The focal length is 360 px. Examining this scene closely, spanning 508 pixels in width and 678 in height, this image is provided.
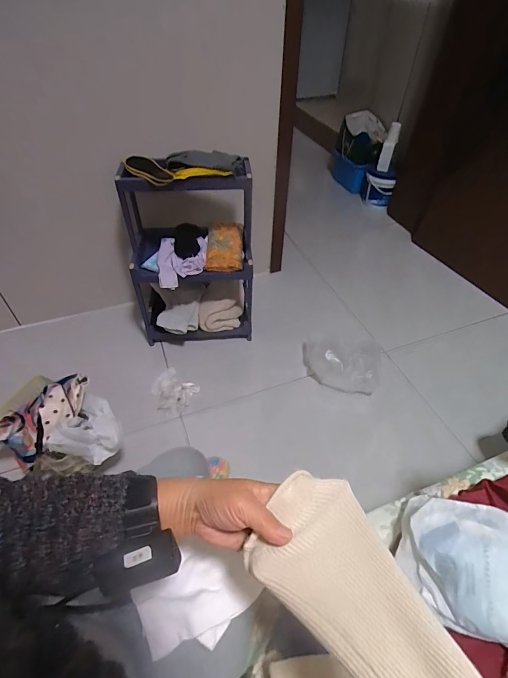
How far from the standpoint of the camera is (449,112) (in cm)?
134.0

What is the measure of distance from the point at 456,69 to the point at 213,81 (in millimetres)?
1131

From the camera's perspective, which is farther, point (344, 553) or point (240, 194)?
point (240, 194)

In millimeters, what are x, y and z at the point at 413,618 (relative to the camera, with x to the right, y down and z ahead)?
(115, 203, 262)

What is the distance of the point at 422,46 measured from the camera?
1.517m

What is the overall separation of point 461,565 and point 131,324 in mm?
1333

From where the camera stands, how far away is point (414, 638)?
25.3 centimetres

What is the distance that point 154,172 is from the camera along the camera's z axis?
39.04 inches

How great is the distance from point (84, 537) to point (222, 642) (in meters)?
0.221

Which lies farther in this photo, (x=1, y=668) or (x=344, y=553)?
(x=344, y=553)

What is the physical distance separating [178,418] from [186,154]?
30.34 inches

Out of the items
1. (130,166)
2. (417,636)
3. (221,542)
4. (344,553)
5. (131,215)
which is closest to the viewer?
(417,636)

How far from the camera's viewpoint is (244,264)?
1141 mm

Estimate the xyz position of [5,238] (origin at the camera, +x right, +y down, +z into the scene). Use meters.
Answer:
(-0.781, -0.317, 1.139)

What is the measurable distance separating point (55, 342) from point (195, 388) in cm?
63.5

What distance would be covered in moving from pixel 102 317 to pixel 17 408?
22.62 inches

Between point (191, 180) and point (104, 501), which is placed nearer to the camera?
point (104, 501)

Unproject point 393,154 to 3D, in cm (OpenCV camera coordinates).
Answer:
(66.6, -88.0, 172.7)

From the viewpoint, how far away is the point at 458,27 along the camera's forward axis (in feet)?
4.261

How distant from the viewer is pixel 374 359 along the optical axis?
3.843ft

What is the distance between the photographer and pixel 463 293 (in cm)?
159.2

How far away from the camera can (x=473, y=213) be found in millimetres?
1539

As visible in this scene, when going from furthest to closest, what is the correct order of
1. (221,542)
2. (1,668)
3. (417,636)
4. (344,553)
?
1. (221,542)
2. (344,553)
3. (417,636)
4. (1,668)
